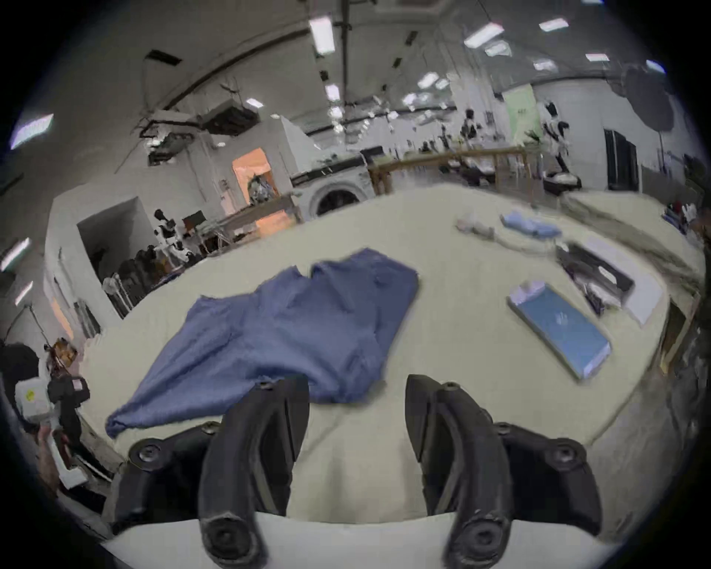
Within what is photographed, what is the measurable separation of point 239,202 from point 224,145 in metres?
2.03

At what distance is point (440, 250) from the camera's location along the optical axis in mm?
409

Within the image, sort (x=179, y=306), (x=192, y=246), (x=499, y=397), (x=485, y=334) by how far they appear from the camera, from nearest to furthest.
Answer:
(x=499, y=397) < (x=485, y=334) < (x=179, y=306) < (x=192, y=246)

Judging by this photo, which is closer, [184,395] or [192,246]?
[184,395]

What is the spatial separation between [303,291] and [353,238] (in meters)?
0.31

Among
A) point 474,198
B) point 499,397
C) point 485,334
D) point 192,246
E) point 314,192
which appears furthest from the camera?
point 192,246

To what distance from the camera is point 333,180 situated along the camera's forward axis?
1.44 metres

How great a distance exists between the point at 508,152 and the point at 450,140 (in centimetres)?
512.6

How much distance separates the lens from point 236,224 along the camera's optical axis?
1.67 m

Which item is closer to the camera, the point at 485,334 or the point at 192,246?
the point at 485,334

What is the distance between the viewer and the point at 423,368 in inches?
8.32

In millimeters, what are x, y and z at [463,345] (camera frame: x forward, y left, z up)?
(216, -125, -70)

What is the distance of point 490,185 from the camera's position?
3.30m

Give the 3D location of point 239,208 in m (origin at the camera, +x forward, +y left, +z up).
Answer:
(5.840, 3.734, 2.441)

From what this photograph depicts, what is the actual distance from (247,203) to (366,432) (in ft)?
23.83

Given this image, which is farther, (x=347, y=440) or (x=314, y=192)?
(x=314, y=192)

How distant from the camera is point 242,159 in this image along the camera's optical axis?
5.30m

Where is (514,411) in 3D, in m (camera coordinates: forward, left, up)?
(0.132, -0.146, -0.116)

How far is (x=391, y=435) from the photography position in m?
0.16

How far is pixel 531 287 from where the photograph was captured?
0.23 metres

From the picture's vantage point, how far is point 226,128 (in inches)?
156.71

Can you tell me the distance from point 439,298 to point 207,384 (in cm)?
38.7

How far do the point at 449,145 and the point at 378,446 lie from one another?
717.7 cm
